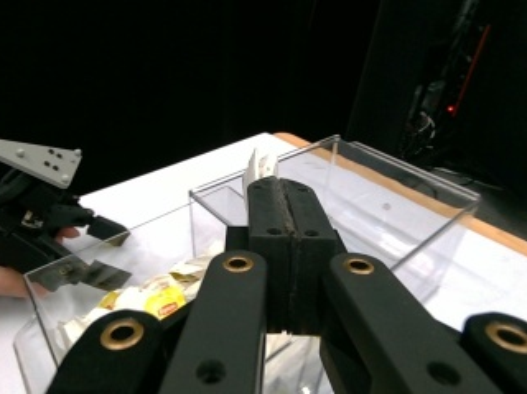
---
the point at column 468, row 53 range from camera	175.5 cm
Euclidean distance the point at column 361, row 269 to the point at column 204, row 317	3.5 cm
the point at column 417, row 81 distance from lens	142.8 cm
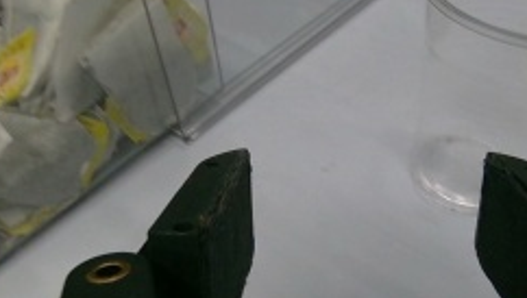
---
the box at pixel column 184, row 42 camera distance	21.2 cm
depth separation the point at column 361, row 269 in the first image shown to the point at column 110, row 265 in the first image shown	19.4 cm
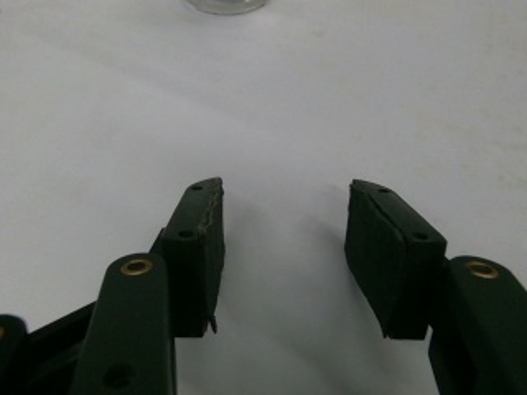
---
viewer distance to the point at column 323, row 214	11.8 cm
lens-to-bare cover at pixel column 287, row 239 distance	11.4 cm
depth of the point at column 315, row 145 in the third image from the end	37.5 cm
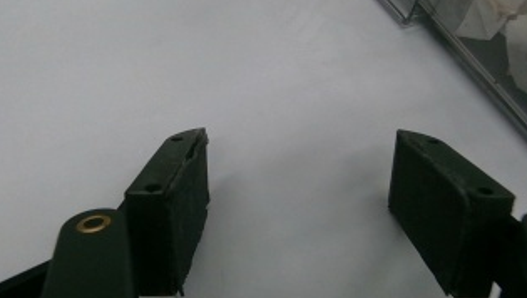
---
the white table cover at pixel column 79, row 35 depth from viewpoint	14.7 cm
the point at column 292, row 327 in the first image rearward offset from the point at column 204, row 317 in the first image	2.8 cm
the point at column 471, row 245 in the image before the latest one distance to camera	11.4 cm
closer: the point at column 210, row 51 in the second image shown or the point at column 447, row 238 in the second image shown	the point at column 447, row 238 in the second image shown
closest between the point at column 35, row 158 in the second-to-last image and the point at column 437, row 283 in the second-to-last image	the point at column 437, row 283 in the second-to-last image
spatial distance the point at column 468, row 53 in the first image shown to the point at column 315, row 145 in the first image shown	178.4 cm
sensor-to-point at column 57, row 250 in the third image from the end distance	20.4 cm
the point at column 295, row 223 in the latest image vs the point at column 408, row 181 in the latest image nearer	the point at column 408, row 181 in the latest image
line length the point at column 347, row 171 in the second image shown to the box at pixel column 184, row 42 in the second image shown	9.2 cm
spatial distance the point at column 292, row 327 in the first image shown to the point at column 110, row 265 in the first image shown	22.3 cm
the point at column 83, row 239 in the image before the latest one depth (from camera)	11.2 cm
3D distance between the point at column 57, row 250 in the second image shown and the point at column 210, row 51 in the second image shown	10.8 cm
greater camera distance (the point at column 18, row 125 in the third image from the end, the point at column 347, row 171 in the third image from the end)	the point at column 347, row 171 in the third image from the end
